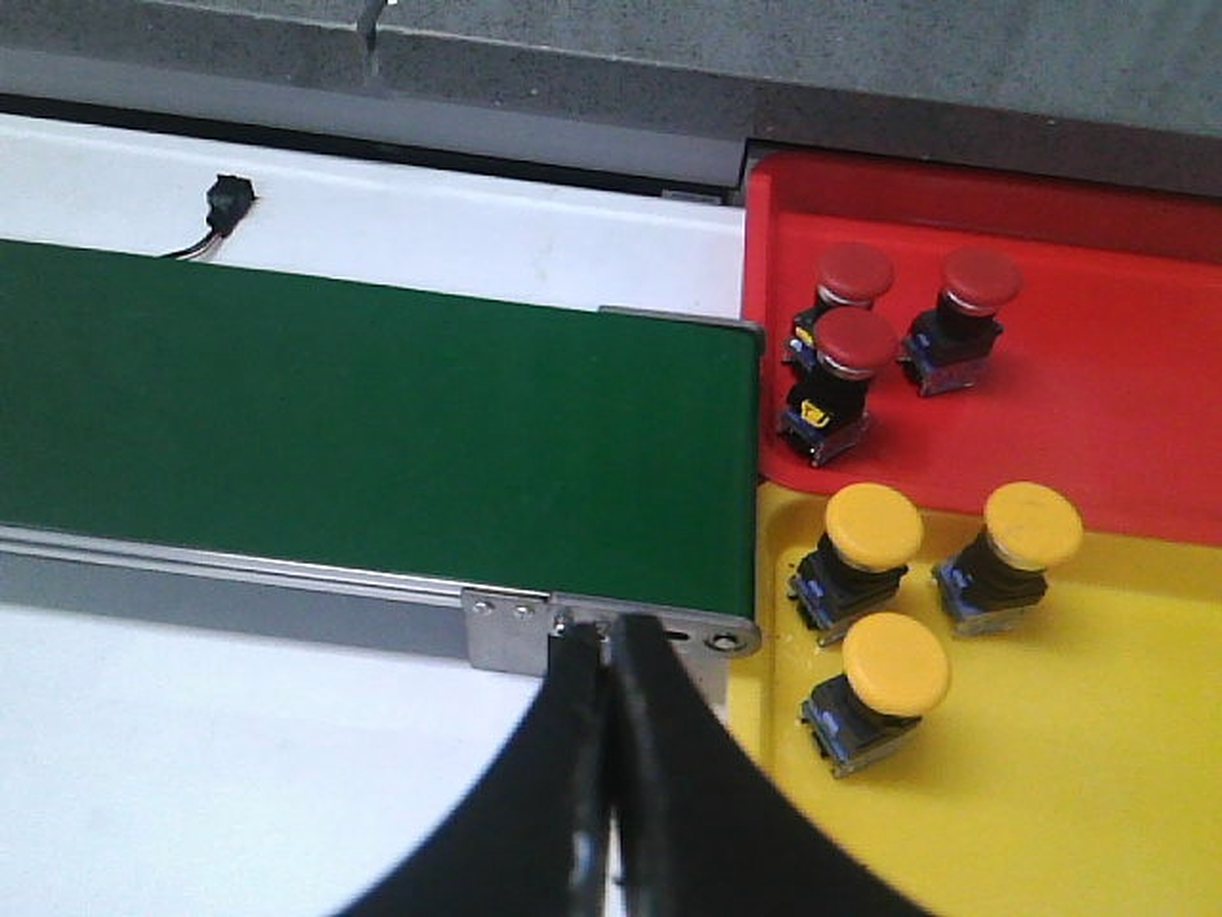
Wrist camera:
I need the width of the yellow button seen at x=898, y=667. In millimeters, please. 36
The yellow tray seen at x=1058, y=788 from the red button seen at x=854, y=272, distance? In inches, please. 9.5
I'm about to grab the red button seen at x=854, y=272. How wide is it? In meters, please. 0.035
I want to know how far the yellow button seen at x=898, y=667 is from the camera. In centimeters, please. 33.2
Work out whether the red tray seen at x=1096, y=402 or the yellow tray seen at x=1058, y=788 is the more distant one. red tray
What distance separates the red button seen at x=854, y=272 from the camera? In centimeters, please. 45.4
